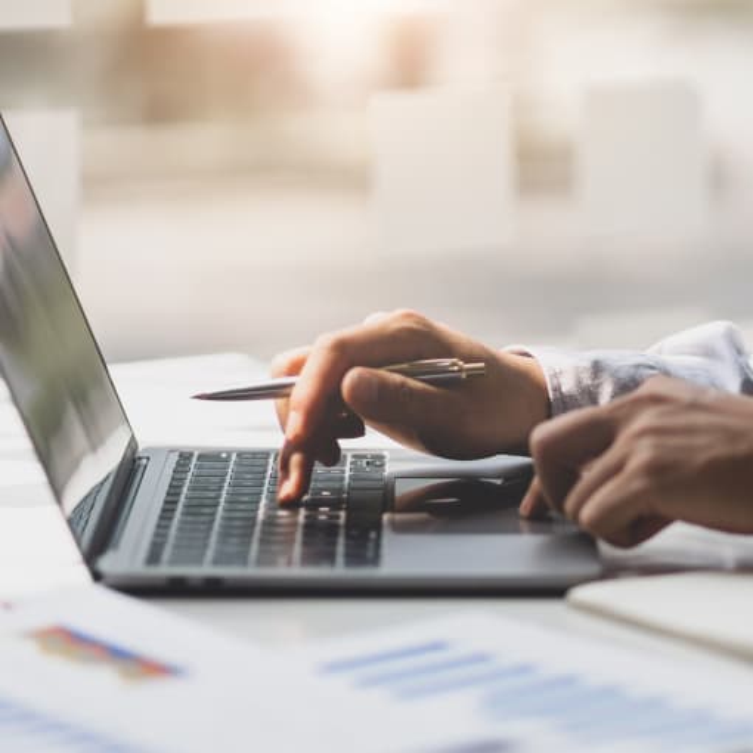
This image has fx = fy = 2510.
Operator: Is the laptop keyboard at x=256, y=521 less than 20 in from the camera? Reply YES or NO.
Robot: NO
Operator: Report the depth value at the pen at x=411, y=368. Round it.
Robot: 47 in
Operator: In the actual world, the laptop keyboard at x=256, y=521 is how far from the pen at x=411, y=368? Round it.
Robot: 6 in
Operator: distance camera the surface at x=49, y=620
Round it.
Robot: 37 in
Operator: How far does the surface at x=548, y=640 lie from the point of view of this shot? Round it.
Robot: 36 in
